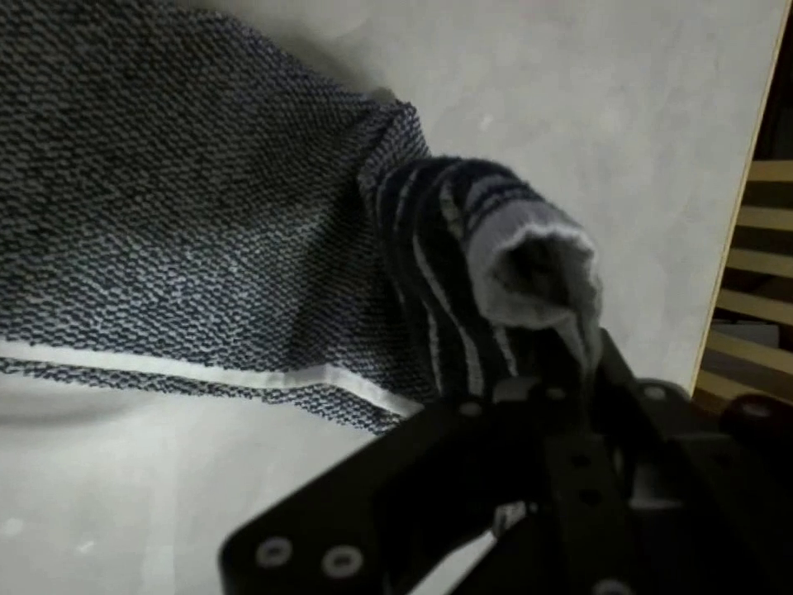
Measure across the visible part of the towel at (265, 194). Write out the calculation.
Actual span ~ 13.8 cm
Endpoints: (233, 395), (288, 53)
Apparent span = sqrt((288 - 233)**2 + (395 - 53)**2) = 346 px
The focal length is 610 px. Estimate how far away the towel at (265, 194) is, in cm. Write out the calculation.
Distance from the camera = focal length * actual span / apparent span = 610 * 13.8 / 346 = 24.3 cm
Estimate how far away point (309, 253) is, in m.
0.256
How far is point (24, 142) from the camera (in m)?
0.195
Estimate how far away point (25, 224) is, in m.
0.200
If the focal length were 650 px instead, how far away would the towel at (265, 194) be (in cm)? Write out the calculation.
Distance from the camera = focal length * actual span / apparent span = 650 * 13.8 / 346 = 25.9 cm
